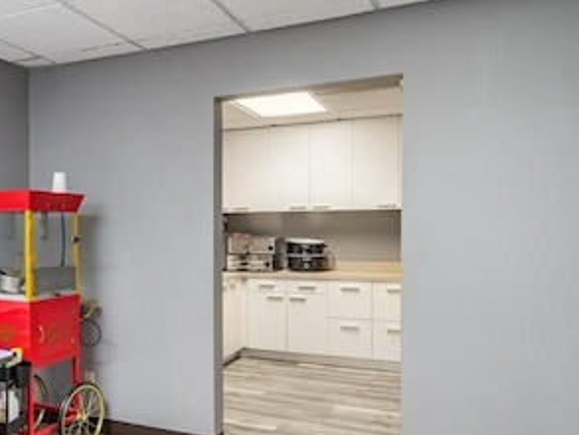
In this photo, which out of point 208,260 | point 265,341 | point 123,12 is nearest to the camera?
point 123,12

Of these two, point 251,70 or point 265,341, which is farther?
point 265,341

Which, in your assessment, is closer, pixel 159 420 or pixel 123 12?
pixel 123 12

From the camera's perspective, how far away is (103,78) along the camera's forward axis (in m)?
3.52

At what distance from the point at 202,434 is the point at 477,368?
1.62 metres

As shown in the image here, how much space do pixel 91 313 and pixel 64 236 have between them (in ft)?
1.82

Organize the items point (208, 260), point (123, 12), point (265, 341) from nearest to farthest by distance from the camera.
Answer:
point (123, 12), point (208, 260), point (265, 341)

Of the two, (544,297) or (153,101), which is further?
(153,101)

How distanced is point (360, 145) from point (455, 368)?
3.22m

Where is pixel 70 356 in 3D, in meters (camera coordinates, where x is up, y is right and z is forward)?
(-0.88, -1.38, 3.16)

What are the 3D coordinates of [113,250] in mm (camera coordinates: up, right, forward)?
(-223, -1210, 3503)

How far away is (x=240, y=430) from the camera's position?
3759mm

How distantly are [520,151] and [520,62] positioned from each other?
430 millimetres

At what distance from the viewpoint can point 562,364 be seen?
2853mm

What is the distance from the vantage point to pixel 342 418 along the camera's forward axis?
13.5 ft

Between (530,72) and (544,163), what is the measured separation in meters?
0.44

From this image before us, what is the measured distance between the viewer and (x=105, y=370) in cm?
348

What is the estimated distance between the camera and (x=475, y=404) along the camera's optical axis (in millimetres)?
2946

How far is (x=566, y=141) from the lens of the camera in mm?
2870

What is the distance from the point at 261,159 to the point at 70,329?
338 cm

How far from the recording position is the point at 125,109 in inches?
137

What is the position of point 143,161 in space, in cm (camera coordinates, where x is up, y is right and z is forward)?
(37, -98, 345)

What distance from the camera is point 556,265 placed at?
2872 millimetres
